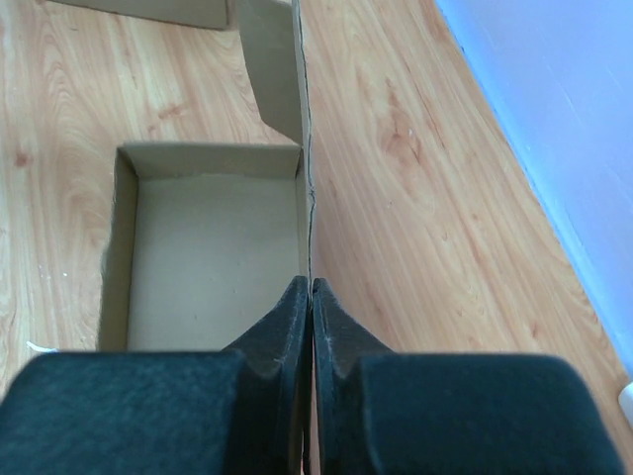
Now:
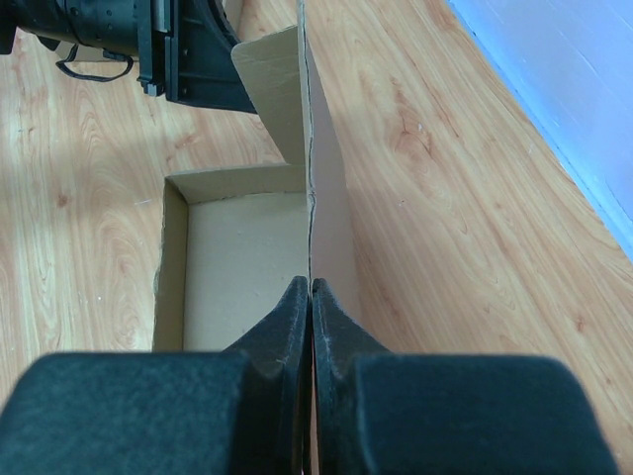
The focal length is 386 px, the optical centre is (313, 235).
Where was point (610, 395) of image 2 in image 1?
hidden
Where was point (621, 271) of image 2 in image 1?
[570, 286]
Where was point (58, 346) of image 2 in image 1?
[13, 326]
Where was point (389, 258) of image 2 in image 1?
[375, 257]
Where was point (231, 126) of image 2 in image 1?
[223, 103]
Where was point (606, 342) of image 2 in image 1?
[554, 348]
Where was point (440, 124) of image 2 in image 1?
[429, 132]
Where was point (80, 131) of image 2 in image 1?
[45, 82]
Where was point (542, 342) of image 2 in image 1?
[503, 345]
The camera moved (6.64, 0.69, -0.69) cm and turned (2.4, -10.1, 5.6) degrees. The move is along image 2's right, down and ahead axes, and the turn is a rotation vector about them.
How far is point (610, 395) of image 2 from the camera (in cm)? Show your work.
In image 1: hidden, so can't triangulate
Estimated depth ≈ 37.2 cm
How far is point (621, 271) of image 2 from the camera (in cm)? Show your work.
In image 1: (570, 286)
Lens distortion: small
With the camera's turn undone = (570, 286) rotated by (-2.4, 10.1, -5.6) degrees = (690, 279)
Disparity in x = 690 − 621 = 69 px
Pixels from centre = 690 − 313 = 377 px
Depth = (focal length × move right − pixels from centre × move ahead) ÷ disparity = (386 × 6.64 − 377 × (-0.69)) ÷ 69 = (2563.04 − (-260.13)) ÷ 69 = 2823.17 ÷ 69 = 40.9 cm
